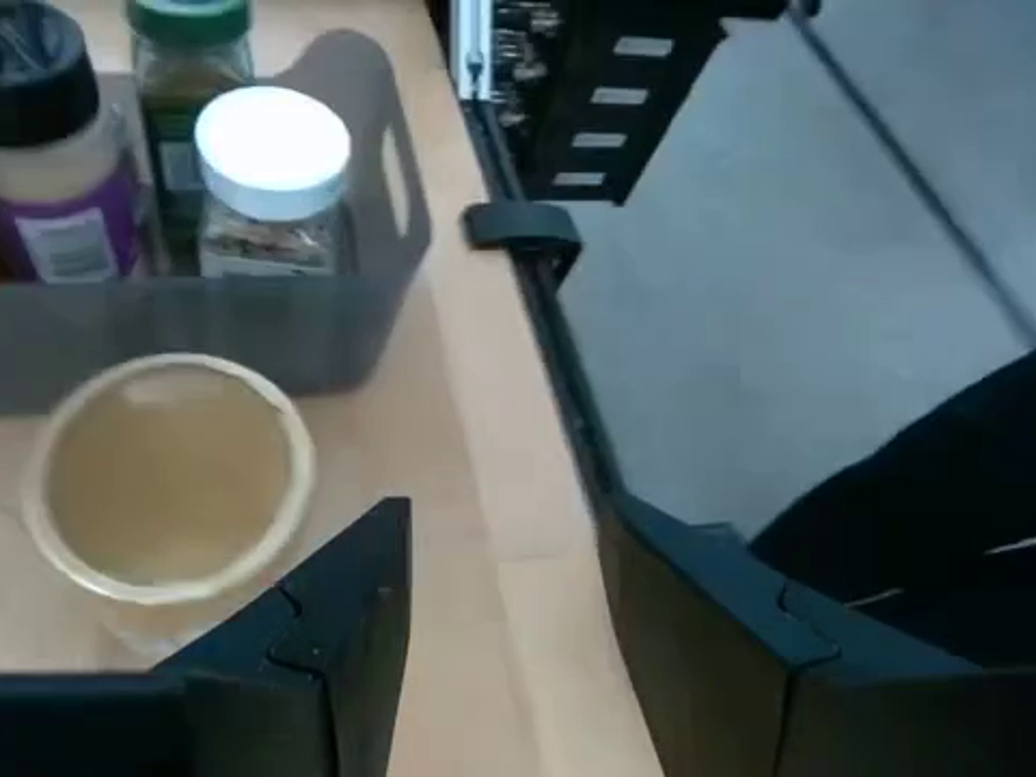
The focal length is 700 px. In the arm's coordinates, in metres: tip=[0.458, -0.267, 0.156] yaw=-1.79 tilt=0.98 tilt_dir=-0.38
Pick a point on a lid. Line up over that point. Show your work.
Lid: at (273, 143)
Spot straight below the gripper: (361, 710)
Gap right in the picture ~ -0.051 m
Gap up in the picture ~ 0.131 m
Picture right, in the arm's axes = (cos(yaw), sin(yaw)) = (cos(-1.79), sin(-1.79)) = (-0.217, -0.976)
Picture up, in the arm's axes = (-sin(yaw), cos(yaw)) = (0.976, -0.217)
Move = gap right * picture right + gap up * picture up = -0.051 * (-0.217, -0.976) + 0.131 * (0.976, -0.217) = (0.139, 0.021) m
Goal = tip + move = (0.458, -0.267) + (0.139, 0.021) = (0.597, -0.246) m
Distance to move = sqrt(0.139**2 + 0.021**2) = 0.141 m
Lined up before the move (within 0.02 m)? 0.141 >= 0.02, so no
